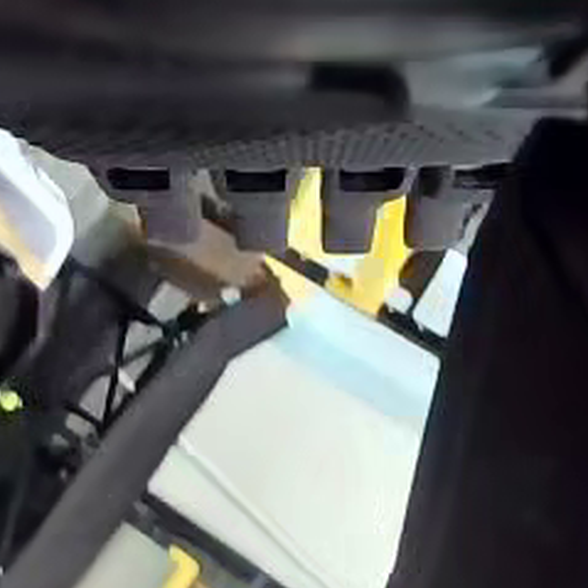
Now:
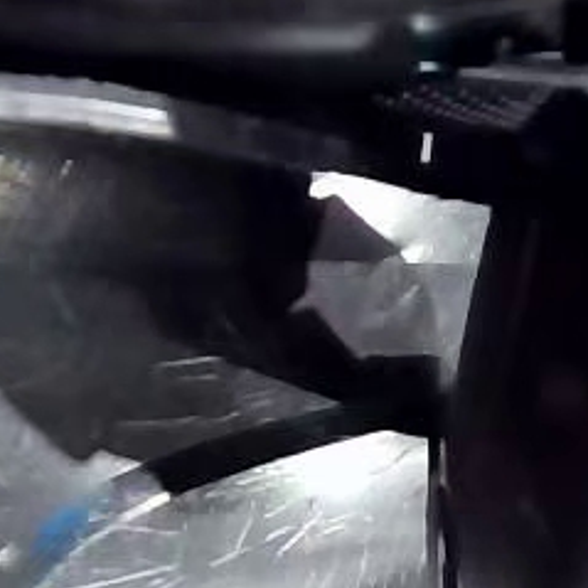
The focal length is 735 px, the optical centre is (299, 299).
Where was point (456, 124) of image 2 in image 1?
moved
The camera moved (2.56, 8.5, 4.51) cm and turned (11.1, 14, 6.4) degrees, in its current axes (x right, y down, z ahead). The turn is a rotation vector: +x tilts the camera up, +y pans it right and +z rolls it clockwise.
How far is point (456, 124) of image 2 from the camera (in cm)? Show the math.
Same point in image 1: it moved, so can't triangulate
Depth by eye ≈ 6.8 cm
